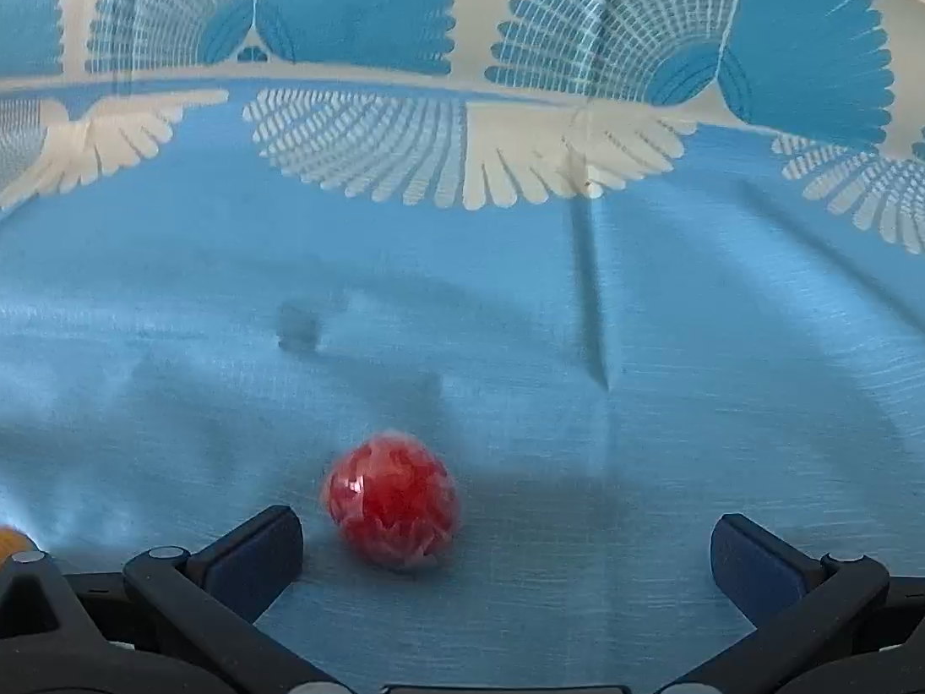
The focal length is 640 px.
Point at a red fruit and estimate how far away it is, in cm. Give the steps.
Pixel: (392, 505)
Endpoints: (361, 444), (425, 562)
Apparent size = √((425 − 361)² + (562 − 444)²) = 134 px
True size ≈ 3.1 cm
Distance from the camera = focal length × true size ÷ apparent size = 640 × 3.1 ÷ 134 = 14.8 cm
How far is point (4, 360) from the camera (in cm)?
18.4
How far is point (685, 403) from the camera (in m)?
0.18
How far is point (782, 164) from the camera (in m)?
0.32
